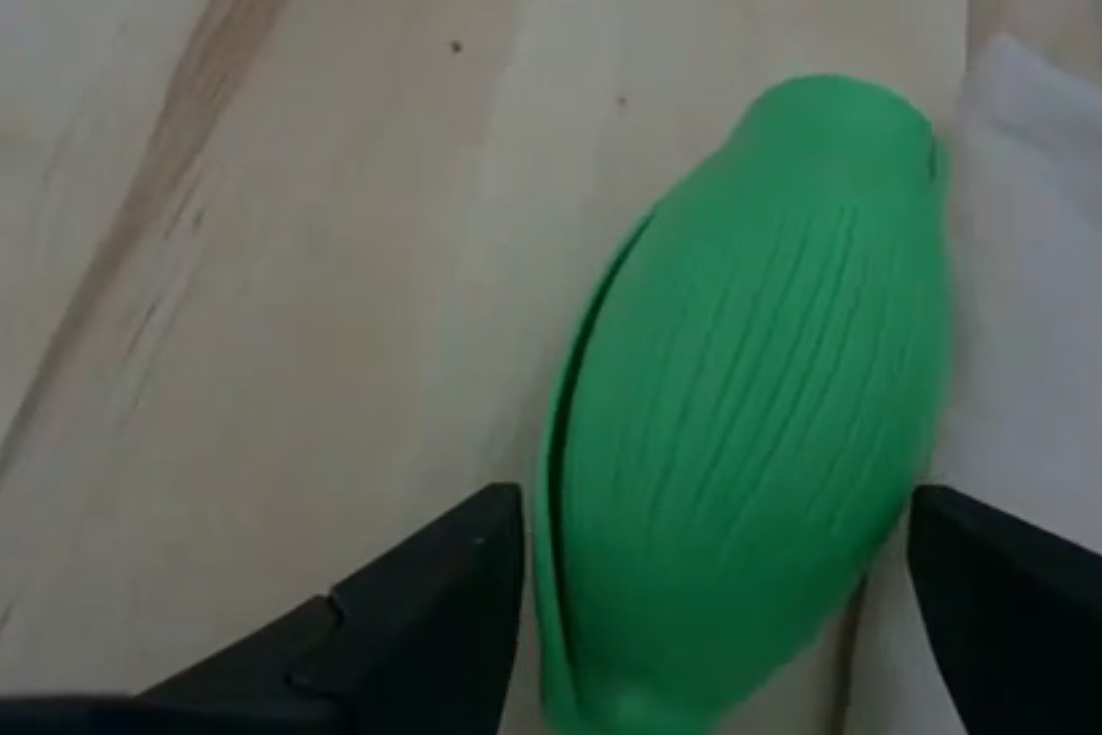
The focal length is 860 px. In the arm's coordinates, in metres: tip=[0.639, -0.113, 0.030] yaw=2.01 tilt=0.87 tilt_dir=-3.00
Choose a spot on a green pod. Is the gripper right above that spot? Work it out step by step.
Green pod: at (754, 371)
Where the gripper would land: (719, 534)
Offset right in the image ≈ -0.004 m
Offset up in the image ≈ 0.012 m
Image right, in the arm's axes = (cos(yaw), sin(yaw)) = (cos(2.01), sin(2.01)) = (-0.425, 0.905)
Image up, in the arm's axes = (-sin(yaw), cos(yaw)) = (-0.905, -0.425)
Move = offset right × image right + offset up × image up = -0.004 × (-0.425, 0.905) + 0.012 × (-0.905, -0.425) = (-0.009, -0.009) m
Goal = tip + move = (0.639, -0.113) + (-0.009, -0.009) = (0.630, -0.122) m
Distance to move = √((-0.009)² + (-0.009)²) = 0.013 m
Lined up (within 0.02 m)? 0.013 < 0.02, so yes
